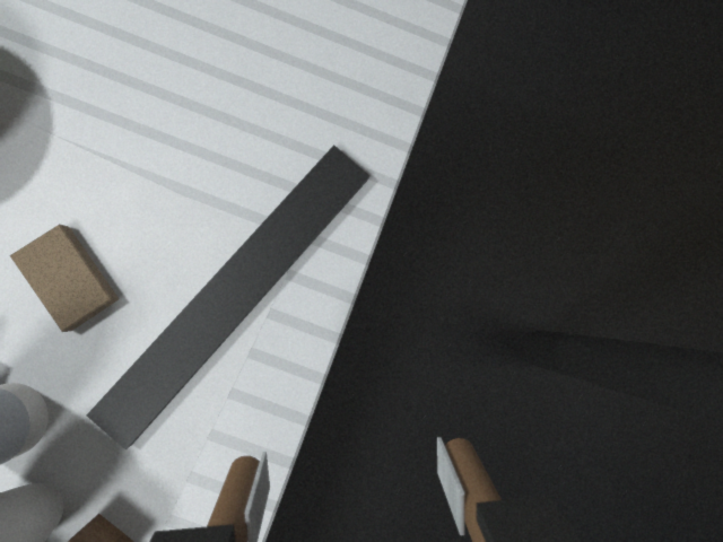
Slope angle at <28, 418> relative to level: 89 degrees
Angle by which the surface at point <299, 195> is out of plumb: 90 degrees
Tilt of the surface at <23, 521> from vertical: 6 degrees
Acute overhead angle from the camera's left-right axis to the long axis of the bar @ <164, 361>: 49 degrees
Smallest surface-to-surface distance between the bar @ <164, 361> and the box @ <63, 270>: 3.6 centimeters
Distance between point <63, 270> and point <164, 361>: 8.2 centimeters
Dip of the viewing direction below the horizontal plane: 84 degrees
